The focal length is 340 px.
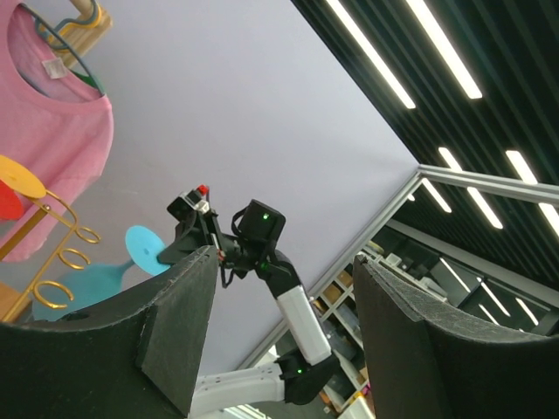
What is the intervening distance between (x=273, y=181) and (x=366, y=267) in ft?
2.629

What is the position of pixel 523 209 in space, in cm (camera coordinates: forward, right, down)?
(296.4, 210.0, -3.2)

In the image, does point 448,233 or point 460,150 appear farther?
point 448,233

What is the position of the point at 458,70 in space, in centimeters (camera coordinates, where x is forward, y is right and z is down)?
(219.9, 112.9, -92.8)

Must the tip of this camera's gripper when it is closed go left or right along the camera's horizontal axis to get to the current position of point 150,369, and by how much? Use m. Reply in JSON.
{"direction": "left", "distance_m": 0.030}

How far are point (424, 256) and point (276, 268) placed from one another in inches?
176.61

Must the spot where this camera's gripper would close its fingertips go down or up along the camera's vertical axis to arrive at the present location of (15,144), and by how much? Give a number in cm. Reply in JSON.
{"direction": "up", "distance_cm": 13.5}

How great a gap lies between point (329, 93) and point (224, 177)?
0.356 metres

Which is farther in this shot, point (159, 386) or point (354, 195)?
point (354, 195)

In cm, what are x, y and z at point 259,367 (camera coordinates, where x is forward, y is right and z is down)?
(69.9, -5.1, 32.0)

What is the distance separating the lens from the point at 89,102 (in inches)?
23.45

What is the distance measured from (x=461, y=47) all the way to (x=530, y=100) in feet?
1.696

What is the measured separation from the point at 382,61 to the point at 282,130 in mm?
2343

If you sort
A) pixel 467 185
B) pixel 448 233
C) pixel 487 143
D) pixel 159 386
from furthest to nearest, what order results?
pixel 448 233
pixel 487 143
pixel 467 185
pixel 159 386

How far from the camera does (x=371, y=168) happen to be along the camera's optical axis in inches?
38.82

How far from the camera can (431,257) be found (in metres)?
4.575

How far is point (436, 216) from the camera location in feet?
14.582

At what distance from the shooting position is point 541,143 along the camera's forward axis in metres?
2.209

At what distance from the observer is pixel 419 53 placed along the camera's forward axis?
2434 mm

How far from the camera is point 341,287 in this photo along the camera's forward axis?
4383 millimetres

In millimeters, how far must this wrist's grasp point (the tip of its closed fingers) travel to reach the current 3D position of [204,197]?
472

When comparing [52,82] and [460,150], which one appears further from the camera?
[460,150]

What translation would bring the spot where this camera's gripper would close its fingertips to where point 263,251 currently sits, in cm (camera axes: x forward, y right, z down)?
(45.6, -3.7, 5.1)

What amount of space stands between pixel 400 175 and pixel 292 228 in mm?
364

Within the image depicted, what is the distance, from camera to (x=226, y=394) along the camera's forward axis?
0.651m

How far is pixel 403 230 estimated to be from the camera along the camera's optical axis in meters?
5.087

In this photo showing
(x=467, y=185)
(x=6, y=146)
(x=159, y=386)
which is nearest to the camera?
(x=159, y=386)
